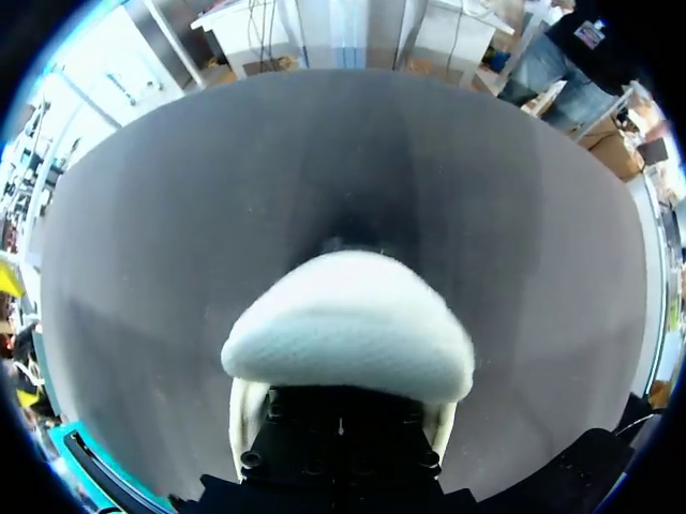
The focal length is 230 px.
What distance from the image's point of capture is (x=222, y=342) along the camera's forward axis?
0.471ft

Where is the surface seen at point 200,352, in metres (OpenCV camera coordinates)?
(-0.110, 0.071, 0.143)

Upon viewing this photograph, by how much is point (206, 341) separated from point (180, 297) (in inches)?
1.67

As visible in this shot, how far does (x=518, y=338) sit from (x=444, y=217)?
0.392ft

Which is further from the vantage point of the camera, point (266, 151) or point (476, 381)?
point (266, 151)

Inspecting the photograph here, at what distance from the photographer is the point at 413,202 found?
155mm

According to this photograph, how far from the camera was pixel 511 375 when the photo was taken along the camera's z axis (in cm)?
13.2

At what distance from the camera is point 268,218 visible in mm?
156

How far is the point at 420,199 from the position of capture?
15.5cm

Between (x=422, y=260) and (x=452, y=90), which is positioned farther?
(x=452, y=90)

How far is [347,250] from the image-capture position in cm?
15.1

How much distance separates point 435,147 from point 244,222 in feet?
0.542

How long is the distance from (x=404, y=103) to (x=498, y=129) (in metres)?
0.107

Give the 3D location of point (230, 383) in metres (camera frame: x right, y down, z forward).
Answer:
(-0.084, 0.092, 0.139)

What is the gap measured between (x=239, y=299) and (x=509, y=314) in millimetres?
206

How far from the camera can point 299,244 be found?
15.2 centimetres

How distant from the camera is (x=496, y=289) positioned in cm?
14.3

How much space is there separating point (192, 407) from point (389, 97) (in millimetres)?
337

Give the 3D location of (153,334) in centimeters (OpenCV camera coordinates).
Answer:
(-17.1, 6.6, 14.6)

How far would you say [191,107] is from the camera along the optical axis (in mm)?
182

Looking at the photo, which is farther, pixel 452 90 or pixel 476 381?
pixel 452 90
